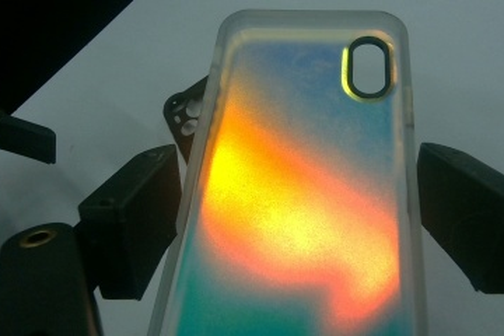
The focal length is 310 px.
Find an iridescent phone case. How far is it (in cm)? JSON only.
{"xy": [293, 262], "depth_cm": 8.1}
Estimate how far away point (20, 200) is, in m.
0.307
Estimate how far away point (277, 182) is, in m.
0.088
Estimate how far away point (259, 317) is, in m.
0.076
